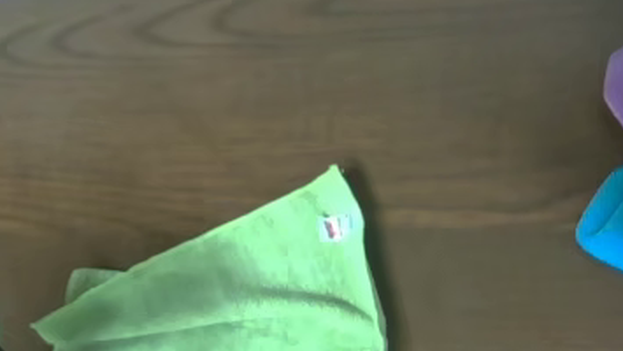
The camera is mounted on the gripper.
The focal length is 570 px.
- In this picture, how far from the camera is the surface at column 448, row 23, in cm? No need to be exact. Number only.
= 55
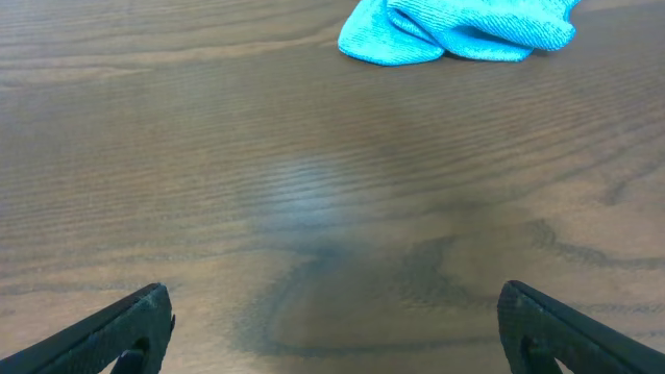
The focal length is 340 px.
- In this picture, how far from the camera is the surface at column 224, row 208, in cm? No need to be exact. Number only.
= 21
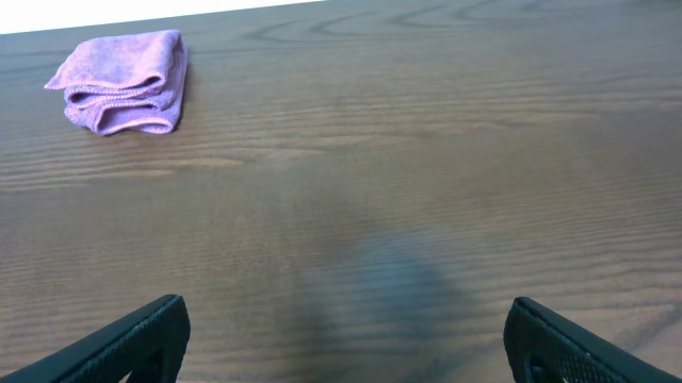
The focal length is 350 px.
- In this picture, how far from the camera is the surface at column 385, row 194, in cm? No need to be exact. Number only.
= 28
